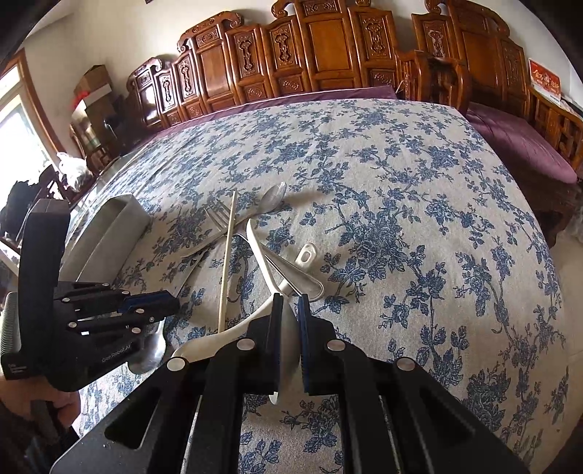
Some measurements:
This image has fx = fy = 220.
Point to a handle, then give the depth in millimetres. (x=305, y=255), 198 mm
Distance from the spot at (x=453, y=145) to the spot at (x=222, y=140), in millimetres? roughly 456 mm
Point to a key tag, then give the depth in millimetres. not in frame
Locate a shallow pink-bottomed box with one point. no shallow pink-bottomed box visible
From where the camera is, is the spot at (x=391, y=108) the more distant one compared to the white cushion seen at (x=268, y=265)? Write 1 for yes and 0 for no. not in this picture
